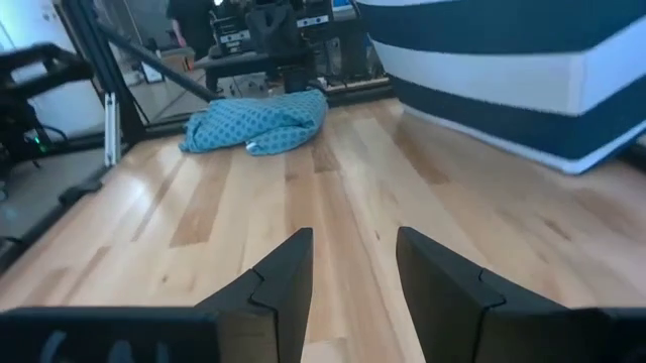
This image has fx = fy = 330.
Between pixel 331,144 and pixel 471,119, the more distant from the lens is pixel 331,144.
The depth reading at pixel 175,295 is 29.9 cm.
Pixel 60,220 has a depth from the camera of 45.1 cm.
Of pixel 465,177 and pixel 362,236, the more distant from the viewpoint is pixel 465,177.
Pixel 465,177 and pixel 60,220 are 54.6 cm apart.
